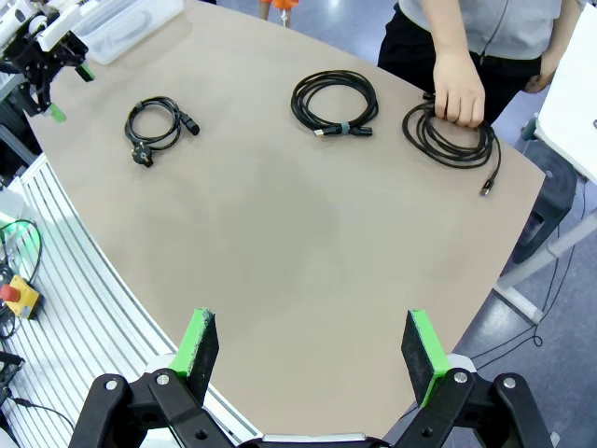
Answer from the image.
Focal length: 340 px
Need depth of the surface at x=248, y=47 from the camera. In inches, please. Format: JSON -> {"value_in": 26.2}
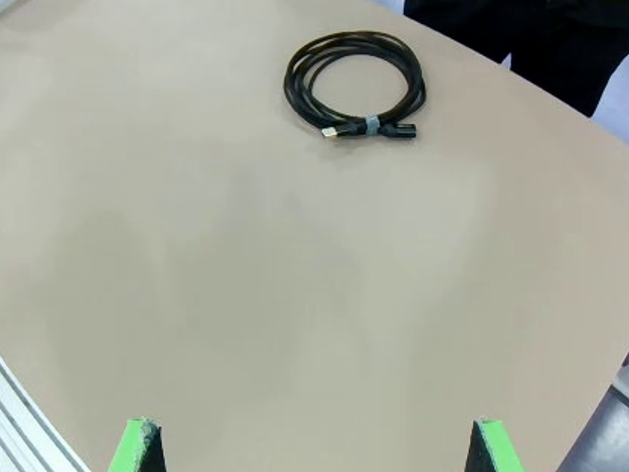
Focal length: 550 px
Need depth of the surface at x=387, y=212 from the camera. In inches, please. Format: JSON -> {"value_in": 20.1}
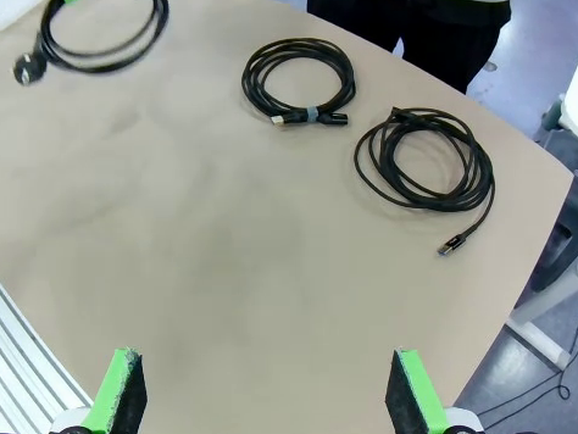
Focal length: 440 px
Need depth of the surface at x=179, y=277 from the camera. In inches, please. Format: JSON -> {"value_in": 18.2}
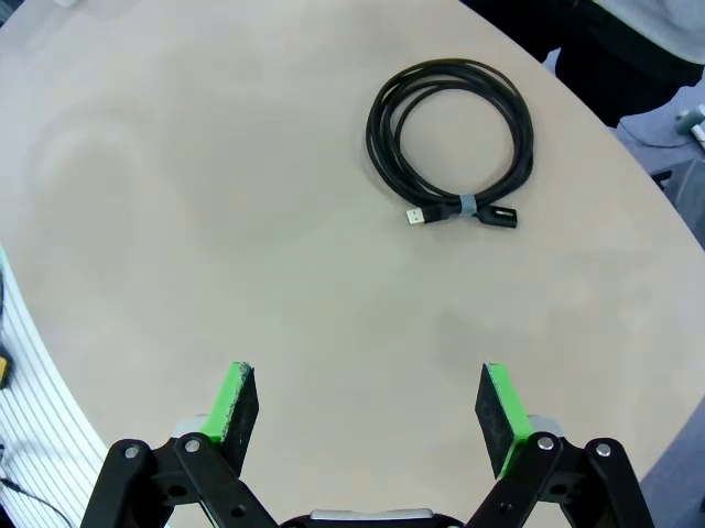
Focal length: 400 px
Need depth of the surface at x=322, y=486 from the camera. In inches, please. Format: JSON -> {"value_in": 12.4}
